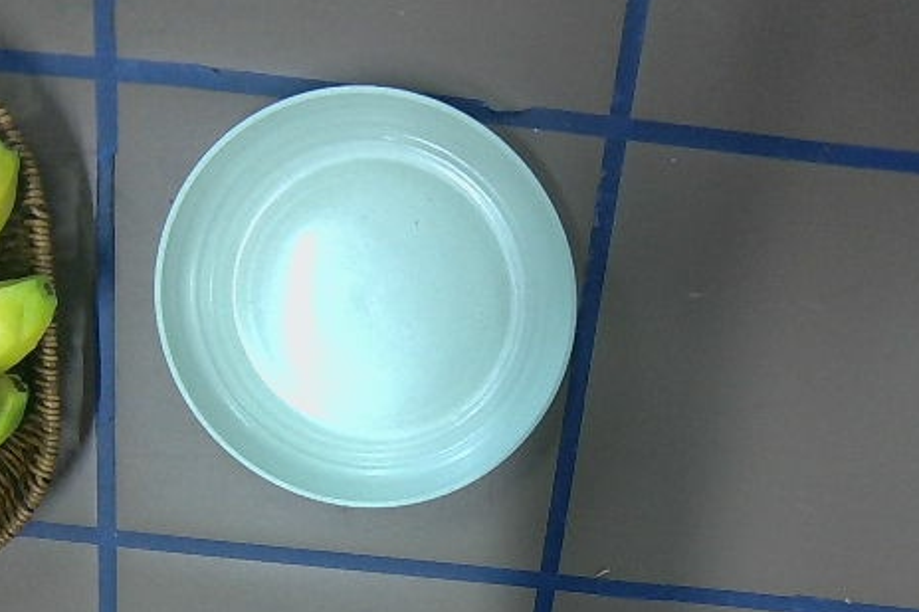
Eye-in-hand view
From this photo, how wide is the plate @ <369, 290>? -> approximately 19.6 cm
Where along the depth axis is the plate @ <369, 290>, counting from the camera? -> approximately 44.9 cm
